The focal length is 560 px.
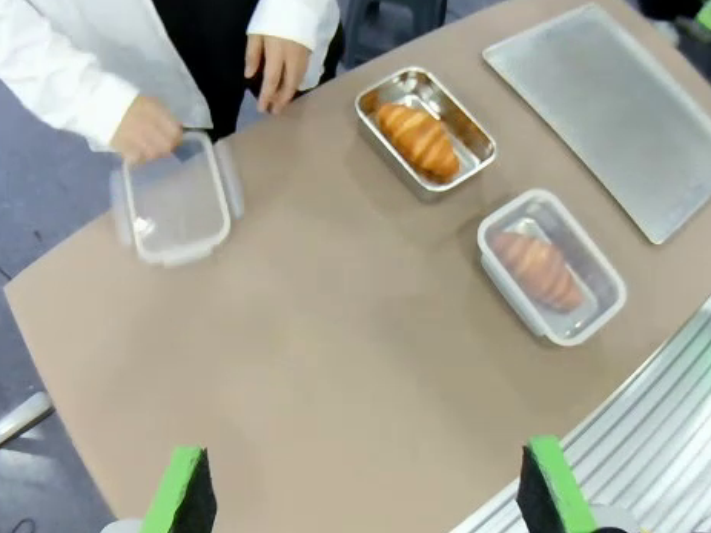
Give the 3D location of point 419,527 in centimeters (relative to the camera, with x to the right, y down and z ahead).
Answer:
(7.5, 30.3, 59.7)

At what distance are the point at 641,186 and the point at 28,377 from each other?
165.3cm

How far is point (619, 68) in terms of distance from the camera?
2.839 feet

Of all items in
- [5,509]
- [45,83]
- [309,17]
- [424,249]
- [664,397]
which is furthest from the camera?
[5,509]

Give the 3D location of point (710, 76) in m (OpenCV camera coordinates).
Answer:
(1.582, -0.884, 2.053)

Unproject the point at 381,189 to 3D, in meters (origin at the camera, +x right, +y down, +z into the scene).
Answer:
(0.035, -0.104, 0.749)

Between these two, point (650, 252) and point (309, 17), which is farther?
point (650, 252)

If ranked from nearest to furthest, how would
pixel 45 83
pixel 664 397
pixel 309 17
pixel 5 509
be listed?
pixel 45 83, pixel 309 17, pixel 664 397, pixel 5 509

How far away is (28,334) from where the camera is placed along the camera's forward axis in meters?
0.656

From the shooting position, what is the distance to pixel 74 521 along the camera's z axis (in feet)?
4.343

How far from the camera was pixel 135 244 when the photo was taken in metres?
0.660

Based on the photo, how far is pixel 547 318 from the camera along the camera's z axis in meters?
0.693

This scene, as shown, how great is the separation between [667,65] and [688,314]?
49.0 cm

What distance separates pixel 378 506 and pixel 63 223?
58.76 inches

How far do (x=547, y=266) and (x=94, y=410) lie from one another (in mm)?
598

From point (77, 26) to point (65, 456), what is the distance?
125.1cm

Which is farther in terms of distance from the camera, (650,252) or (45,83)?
(650,252)

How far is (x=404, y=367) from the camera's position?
665 millimetres

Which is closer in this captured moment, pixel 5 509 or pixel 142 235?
pixel 142 235

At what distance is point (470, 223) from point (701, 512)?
62.0cm

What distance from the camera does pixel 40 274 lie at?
0.685 metres

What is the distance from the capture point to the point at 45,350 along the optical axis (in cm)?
64.9

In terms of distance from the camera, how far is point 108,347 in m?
0.655
